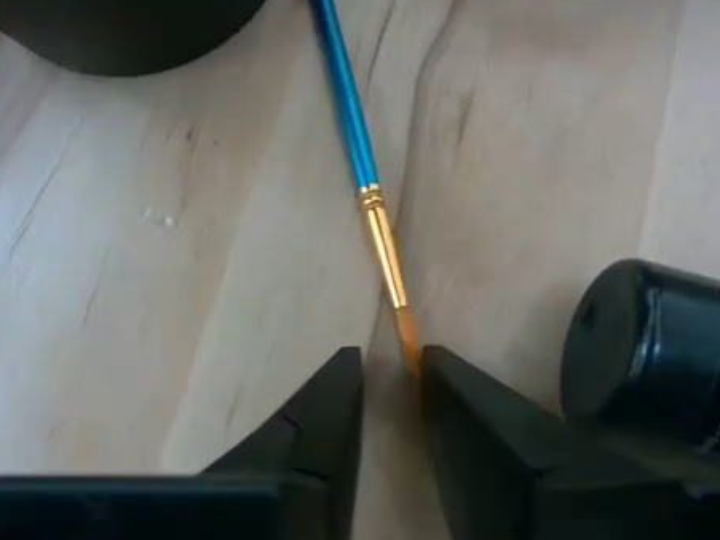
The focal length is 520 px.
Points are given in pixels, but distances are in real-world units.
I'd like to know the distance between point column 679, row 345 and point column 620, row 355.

8 millimeters

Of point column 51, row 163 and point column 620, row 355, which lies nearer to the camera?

Point column 620, row 355

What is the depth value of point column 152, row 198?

118 millimeters

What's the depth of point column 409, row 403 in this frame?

109 millimeters

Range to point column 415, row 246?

115 millimeters

